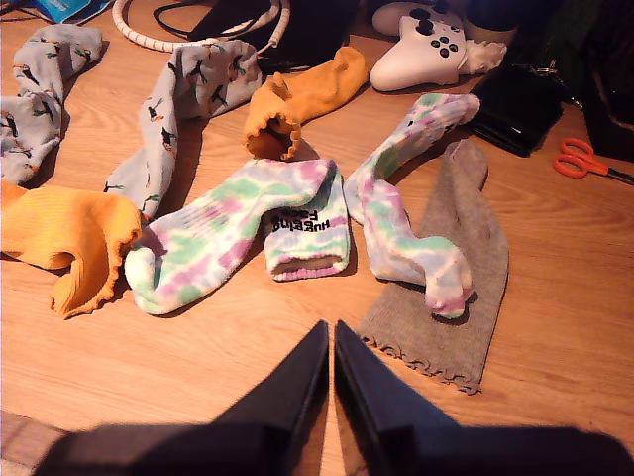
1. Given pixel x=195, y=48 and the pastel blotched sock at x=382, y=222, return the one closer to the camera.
The pastel blotched sock at x=382, y=222.
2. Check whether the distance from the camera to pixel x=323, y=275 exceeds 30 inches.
No.
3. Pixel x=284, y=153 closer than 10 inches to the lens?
No.
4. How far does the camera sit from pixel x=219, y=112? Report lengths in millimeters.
Approx. 473 millimeters.
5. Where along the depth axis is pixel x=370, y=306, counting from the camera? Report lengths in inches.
Approx. 13.5 inches.
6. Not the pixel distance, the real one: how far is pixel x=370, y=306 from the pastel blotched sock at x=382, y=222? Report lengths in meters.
Approx. 0.065 meters.
